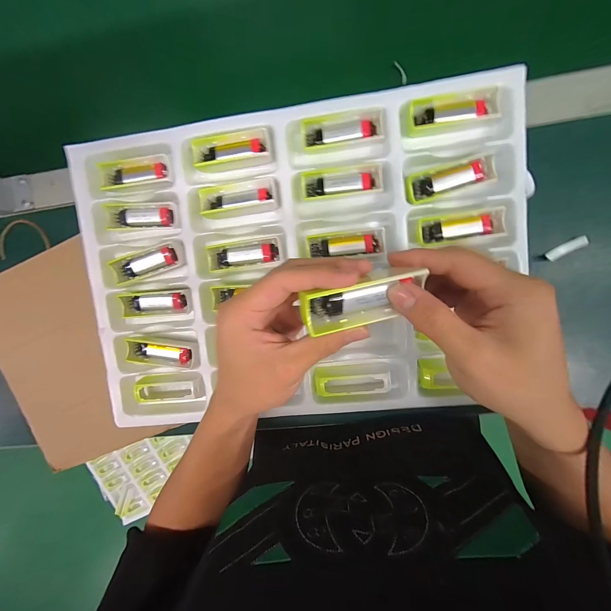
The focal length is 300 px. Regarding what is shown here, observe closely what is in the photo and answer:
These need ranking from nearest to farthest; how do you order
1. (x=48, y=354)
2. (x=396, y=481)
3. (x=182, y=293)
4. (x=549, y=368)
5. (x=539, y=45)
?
(x=549, y=368)
(x=396, y=481)
(x=182, y=293)
(x=48, y=354)
(x=539, y=45)

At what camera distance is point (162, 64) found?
2.684 feet

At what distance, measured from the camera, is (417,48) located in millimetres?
822

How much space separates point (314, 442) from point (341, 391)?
6.1cm

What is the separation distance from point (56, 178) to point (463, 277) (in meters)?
0.461

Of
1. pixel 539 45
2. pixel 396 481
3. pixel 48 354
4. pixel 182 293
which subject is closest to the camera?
pixel 396 481

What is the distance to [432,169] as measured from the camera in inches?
11.46

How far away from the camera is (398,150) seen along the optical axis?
290 mm

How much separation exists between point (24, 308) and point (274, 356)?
14.79 inches

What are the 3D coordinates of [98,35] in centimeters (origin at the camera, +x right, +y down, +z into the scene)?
(-47.3, -61.6, 67.4)

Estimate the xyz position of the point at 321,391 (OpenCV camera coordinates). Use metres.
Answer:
(0.017, 0.092, 0.318)

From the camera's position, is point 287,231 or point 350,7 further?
point 350,7

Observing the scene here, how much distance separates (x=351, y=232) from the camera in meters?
0.303

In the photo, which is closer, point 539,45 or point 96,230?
point 96,230

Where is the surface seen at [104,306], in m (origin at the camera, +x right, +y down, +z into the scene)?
(-0.232, 0.001, 0.341)

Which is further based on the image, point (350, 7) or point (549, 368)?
point (350, 7)

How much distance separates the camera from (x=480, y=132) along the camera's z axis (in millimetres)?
290

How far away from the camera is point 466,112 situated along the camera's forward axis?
0.282m

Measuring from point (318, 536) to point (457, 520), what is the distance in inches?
3.74

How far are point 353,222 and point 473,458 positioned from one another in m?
0.249

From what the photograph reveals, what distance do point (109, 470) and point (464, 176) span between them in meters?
1.162

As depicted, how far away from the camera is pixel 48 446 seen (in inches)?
15.14

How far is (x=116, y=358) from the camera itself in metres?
0.344
